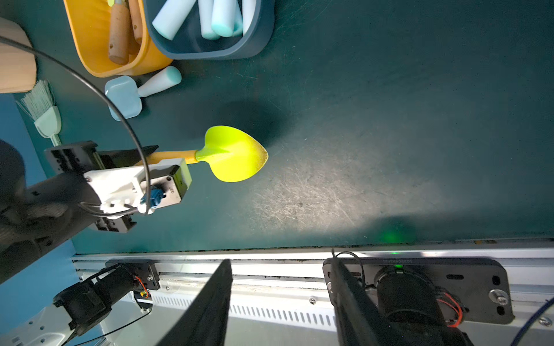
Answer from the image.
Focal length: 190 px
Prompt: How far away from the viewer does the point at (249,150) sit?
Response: Around 23.0 centimeters.

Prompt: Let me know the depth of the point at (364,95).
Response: 23.1 centimeters or so.

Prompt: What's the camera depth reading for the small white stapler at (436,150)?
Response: I can't see the small white stapler here.

